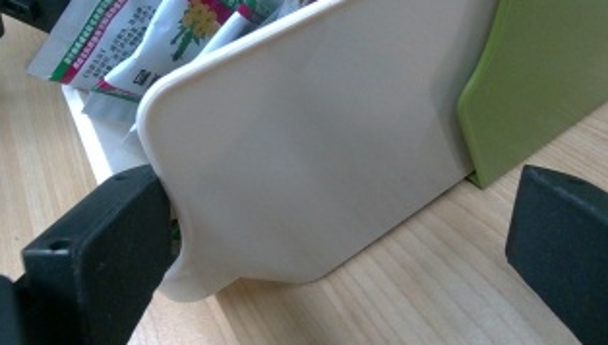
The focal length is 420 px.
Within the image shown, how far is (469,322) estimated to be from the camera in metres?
0.152

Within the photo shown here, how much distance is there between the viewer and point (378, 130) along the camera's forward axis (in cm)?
11.8

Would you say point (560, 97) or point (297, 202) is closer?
point (297, 202)

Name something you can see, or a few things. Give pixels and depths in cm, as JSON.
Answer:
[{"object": "wooden table", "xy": [430, 324], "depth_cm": 15.3}, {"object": "cream drawer", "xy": [312, 130], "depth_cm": 9.9}]

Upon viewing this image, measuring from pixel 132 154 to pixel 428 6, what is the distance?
0.118m

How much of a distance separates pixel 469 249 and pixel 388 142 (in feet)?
0.235

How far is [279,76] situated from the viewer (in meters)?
0.086

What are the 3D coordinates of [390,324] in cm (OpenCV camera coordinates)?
(3.1, 5.6, 15.5)

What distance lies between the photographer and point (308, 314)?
161mm

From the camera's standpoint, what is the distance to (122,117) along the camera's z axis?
172 millimetres

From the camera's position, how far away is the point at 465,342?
0.148 metres

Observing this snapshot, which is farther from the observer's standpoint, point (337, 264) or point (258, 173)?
point (337, 264)

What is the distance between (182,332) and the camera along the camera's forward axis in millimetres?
162

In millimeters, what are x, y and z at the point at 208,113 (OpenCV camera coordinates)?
(-19, -12, 82)

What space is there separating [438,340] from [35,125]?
0.843 ft

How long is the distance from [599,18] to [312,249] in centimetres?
12.9

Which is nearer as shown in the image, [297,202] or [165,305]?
[297,202]

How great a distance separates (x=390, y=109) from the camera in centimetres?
11.3
